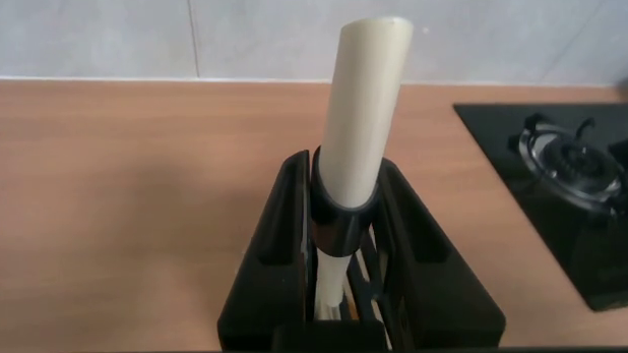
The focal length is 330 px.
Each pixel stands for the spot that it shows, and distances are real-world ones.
The direct distance between the spot at <181, 126> and the spot at <129, 28> works out to 164 millimeters.
In this image, the depth of the spot at <129, 28> is roughly 471 millimeters.
From the lens, the spot at <326, 19> is about 488 millimeters away.
The Euclidean distance from the spot at <42, 27> to the spot at <162, 132> measures 225 millimeters.
